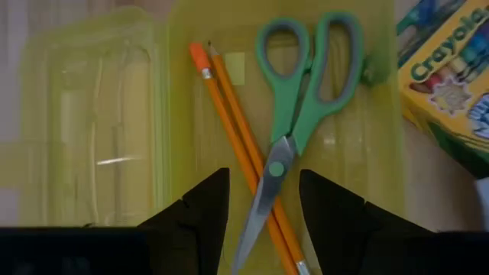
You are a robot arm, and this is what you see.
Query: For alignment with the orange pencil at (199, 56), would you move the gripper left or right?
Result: left
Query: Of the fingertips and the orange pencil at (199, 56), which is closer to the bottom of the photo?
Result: the fingertips
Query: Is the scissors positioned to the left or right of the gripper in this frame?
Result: right
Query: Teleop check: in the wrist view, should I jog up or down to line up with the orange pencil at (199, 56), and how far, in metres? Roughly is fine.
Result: up by 0.05 metres
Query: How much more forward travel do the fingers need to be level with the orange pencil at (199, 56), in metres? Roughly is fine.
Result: 0.09 metres
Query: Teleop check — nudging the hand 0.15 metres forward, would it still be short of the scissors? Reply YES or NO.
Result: NO
